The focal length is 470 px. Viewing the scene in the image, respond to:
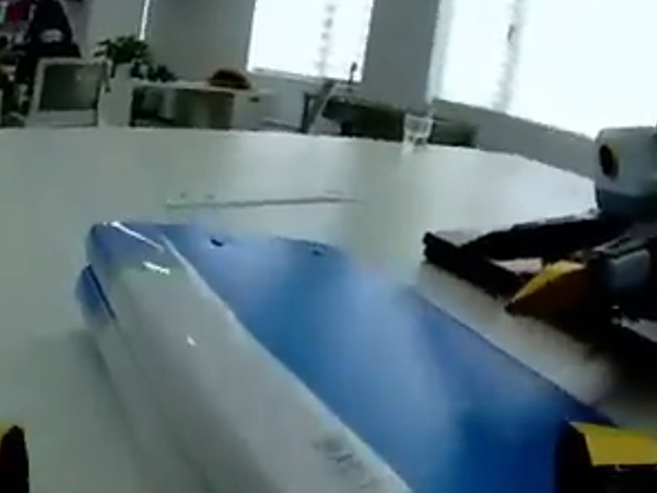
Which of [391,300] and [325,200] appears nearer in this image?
[391,300]

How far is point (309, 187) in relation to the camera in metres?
0.72

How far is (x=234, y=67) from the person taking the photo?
17.354ft

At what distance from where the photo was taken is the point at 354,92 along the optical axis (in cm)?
374.5

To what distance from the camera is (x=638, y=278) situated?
249mm

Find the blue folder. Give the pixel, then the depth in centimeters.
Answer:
(347, 429), 15.7 centimeters

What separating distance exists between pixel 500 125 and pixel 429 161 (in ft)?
5.73

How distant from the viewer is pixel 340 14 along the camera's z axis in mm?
3753

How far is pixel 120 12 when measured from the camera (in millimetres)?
5440

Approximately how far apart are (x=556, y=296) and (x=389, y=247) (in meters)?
0.28

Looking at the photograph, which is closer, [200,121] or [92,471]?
[92,471]

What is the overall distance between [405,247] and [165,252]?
33.6cm

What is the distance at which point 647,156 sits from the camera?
271 millimetres

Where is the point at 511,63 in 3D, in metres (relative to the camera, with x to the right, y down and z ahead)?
(1.148, -1.106, 2.579)

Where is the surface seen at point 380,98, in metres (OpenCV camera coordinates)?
(0.413, -1.136, 3.494)

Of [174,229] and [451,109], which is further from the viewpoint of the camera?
[451,109]

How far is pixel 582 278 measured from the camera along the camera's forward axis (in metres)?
0.25

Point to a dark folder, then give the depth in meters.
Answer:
(547, 247), 0.351 meters

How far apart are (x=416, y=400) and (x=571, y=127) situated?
263.1 centimetres
